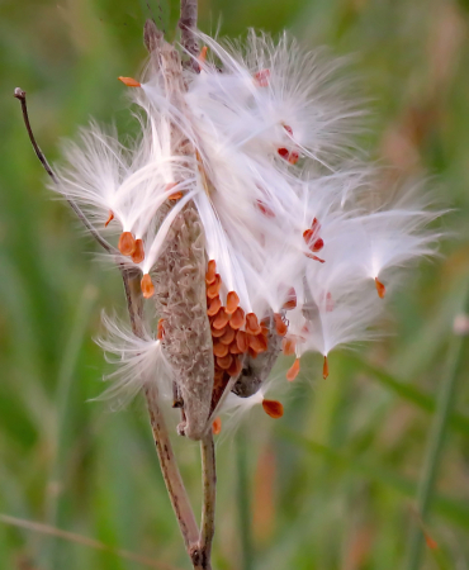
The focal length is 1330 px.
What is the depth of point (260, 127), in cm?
35.5
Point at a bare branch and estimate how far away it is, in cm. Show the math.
Location: (53, 176)
Edges: (14, 90), (115, 255)
Apparent size = √((115 − 14)² + (255 − 90)²) = 193 px
Real size ≈ 4.8 cm
Distance = focal length × real size ÷ apparent size = 1330 × 4.8 ÷ 193 = 33.1 cm
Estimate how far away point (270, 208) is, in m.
0.349
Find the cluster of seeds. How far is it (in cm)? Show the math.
Location: (230, 332)
Edges: (213, 260), (216, 404)
Apparent size = √((216 − 213)² + (404 − 260)²) = 144 px
Real size ≈ 3.5 cm
Distance = focal length × real size ÷ apparent size = 1330 × 3.5 ÷ 144 = 32.3 cm
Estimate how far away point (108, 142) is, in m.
0.363
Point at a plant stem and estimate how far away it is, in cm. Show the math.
Location: (162, 430)
Edges: (124, 270), (190, 554)
Apparent size = √((190 − 124)² + (554 − 270)²) = 292 px
Real size ≈ 7.4 cm
Distance = focal length × real size ÷ apparent size = 1330 × 7.4 ÷ 292 = 33.7 cm
